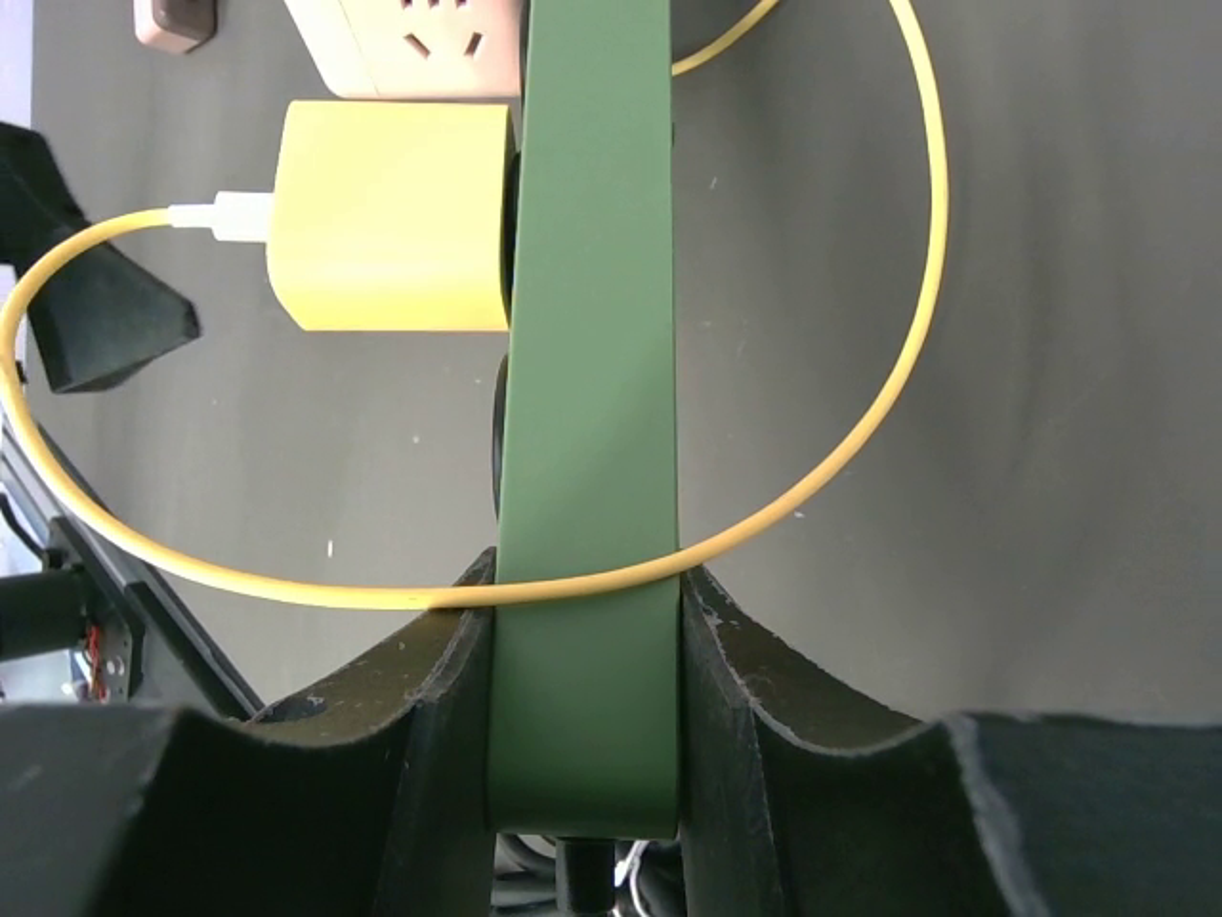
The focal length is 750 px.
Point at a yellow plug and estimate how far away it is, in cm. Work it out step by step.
Position in the image: (388, 211)
Edge pixels: (272, 214), (503, 220)
Apparent span = √((503 - 272)² + (220 - 214)²) = 231 px
Real span ≈ 4.4 cm
Distance = focal length · real span / apparent span = 750 · 4.4 / 231 = 14.3 cm
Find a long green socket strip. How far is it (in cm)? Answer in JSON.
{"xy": [583, 730], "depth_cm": 11.1}
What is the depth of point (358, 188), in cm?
14.2
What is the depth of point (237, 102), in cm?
38.9
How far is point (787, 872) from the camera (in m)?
0.060
